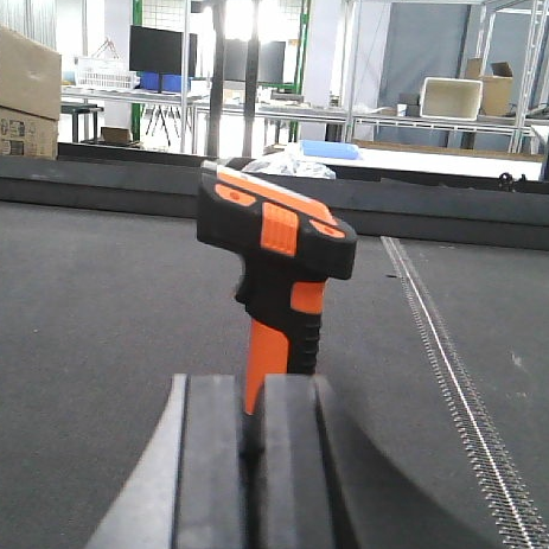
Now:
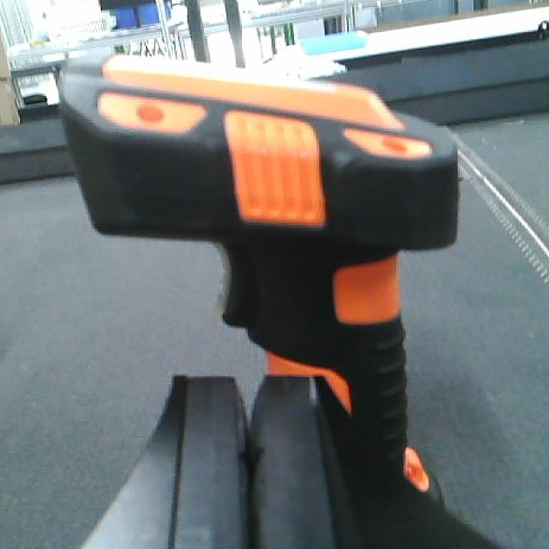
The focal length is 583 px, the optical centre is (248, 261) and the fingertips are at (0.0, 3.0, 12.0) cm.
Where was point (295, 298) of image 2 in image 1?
[273, 291]
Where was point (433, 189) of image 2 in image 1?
[342, 252]
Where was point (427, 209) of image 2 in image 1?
[338, 259]
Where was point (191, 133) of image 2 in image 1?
[249, 207]
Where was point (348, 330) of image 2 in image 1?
[294, 313]
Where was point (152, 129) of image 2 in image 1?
[234, 202]
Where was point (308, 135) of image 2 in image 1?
[295, 218]
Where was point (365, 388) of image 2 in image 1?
[297, 345]
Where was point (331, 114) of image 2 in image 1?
[306, 212]
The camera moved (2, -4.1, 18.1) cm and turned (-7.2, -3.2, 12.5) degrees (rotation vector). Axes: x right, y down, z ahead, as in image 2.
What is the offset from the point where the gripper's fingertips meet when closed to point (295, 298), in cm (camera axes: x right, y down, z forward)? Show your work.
Match in image 1: (273, 291)
Lens distortion: small
Corrected for the turn = (273, 291) rotated by (7.2, 3.2, -12.5) degrees = (304, 208)
Parallax in y = 208 - 298 = -90 px
Pixels from centre = 208 - 261 = -53 px
Depth = (focal length * move down - pixels from centre * move ahead) / parallax = (583 * (-4.1) - (-53) * 18.1) / (-90) = (-2390.3 - (-959.3)) / (-90) = -1431 / (-90) = 15.9 cm
Right of the camera = (x - centre x) * depth / focal length = (295 - 248) * 15.9 / 583 = 1.3 cm
Down from the camera = (y - centre y) * depth / focal length = (298 - 261) * 15.9 / 583 = 1.0 cm
Offset = (right, down, depth) - fingertips = (1.3, 1.0, 15.9) - (0.0, 3.0, 12.0) = (1.3, -2.0, 3.9) cm
Between the fingers? no
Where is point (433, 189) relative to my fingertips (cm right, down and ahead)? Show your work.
Match in image 1: (342, 252)
Lens distortion: small
Corrected for the turn = (342, 252) rotated by (7.2, 3.2, -12.5) degrees = (365, 154)
Parallax in x = 365 - 433 = -68 px
Pixels from centre = 365 - 248 = 117 px
Depth = (focal length * move right - pixels from centre * move ahead) / parallax = (583 * 2 - 117 * 18.1) / (-68) = (1166 - 2117.7) / (-68) = -951.7 / (-68) = 14.0 cm
Right of the camera = (x - centre x) * depth / focal length = (433 - 248) * 14.0 / 583 = 4.4 cm
Down from the camera = (y - centre y) * depth / focal length = (189 - 261) * 14.0 / 583 = -1.7 cm
Offset = (right, down, depth) - fingertips = (4.4, -1.7, 14.0) - (0.0, 3.0, 12.0) = (4.4, -4.7, 2.0) cm
Between the fingers? no
